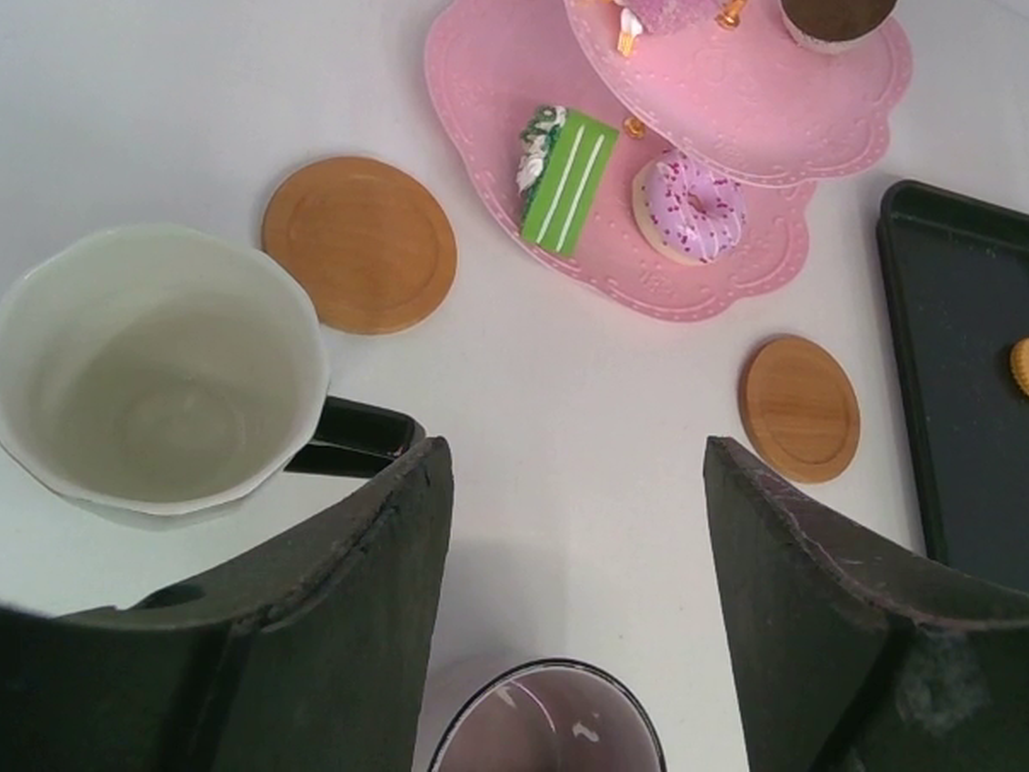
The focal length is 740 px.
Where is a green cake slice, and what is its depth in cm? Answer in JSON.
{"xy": [563, 139], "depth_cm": 36.8}
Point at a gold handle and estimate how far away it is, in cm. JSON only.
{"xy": [729, 16], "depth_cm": 35.1}
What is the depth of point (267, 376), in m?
0.265
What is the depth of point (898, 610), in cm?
6.3
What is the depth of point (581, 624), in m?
0.348
